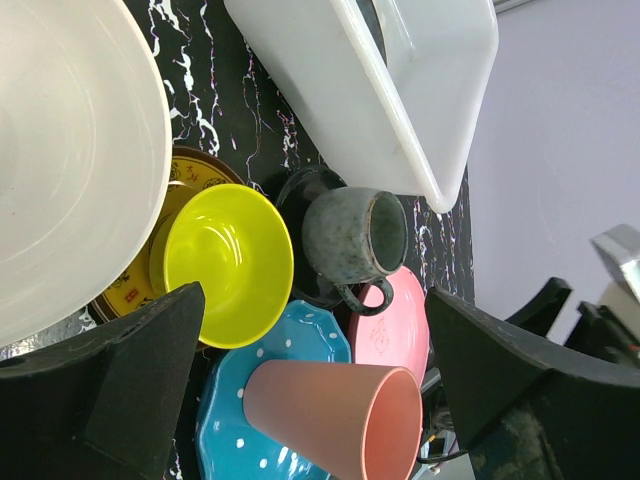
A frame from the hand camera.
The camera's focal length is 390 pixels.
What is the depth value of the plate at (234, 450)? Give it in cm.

Relative to the camera, the plate at (234, 450) sits at a depth of 31.7 cm.

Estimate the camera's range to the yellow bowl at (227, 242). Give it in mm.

The z-distance from the camera to the yellow bowl at (227, 242) is 312 mm.

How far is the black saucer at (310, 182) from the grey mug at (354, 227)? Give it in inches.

Measured point to point, the black saucer at (310, 182) and the grey mug at (354, 227) are 3.2 in apart.

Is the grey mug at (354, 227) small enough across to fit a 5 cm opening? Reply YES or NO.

NO

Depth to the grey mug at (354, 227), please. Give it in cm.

Measured from the camera, the grey mug at (354, 227) is 34.0 cm away.

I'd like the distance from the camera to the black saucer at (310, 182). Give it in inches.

Seen from the camera, the black saucer at (310, 182) lies at a depth of 15.5 in.

